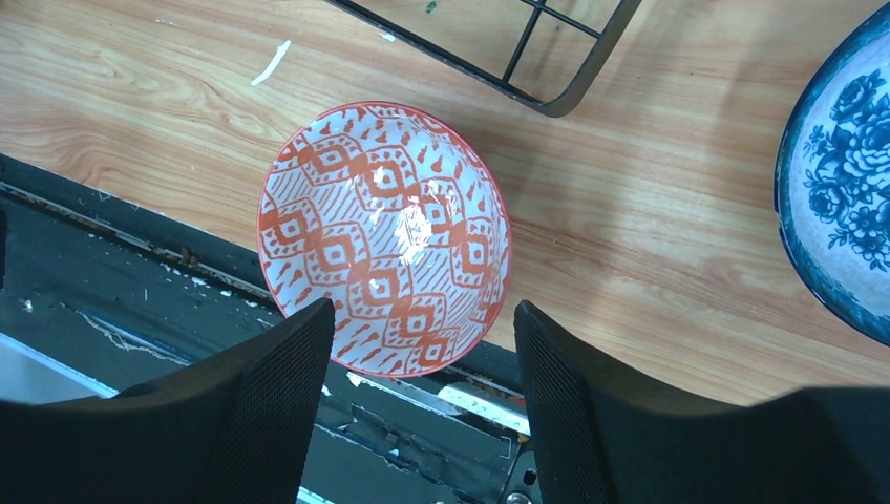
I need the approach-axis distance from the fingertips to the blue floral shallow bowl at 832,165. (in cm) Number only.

5.3

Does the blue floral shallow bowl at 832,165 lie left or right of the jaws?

right

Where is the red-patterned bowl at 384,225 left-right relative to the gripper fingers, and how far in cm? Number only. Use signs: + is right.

-2.4

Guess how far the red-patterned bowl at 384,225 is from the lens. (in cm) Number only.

23.7

